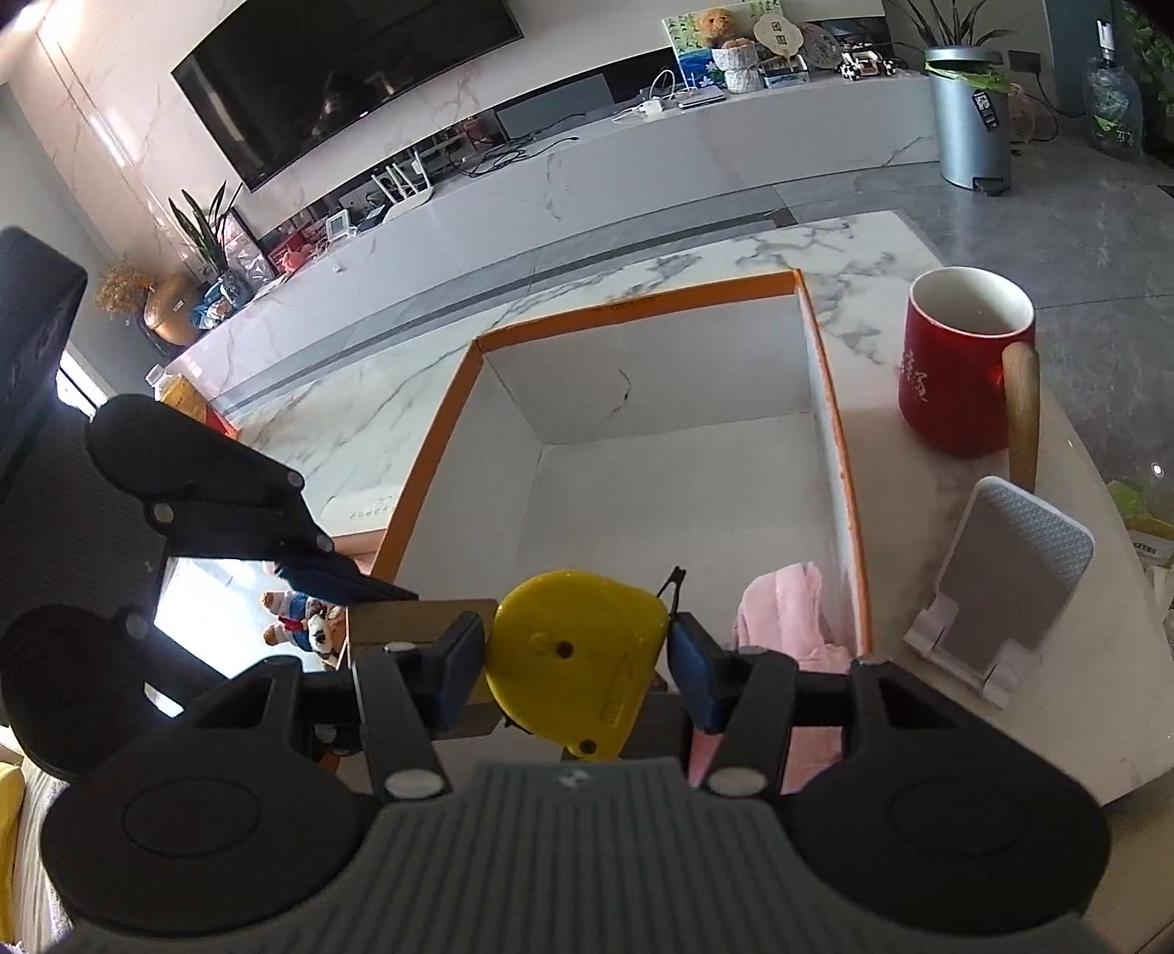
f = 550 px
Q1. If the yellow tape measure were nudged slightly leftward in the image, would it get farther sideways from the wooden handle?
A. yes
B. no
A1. A

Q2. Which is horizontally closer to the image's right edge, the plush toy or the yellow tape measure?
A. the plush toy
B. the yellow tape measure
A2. B

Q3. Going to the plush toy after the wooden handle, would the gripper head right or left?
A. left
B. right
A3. A

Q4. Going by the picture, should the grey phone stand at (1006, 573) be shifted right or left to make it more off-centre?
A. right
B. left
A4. A

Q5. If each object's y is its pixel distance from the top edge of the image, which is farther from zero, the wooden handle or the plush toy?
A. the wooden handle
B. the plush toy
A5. B

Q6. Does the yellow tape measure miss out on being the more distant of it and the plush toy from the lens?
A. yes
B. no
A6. A

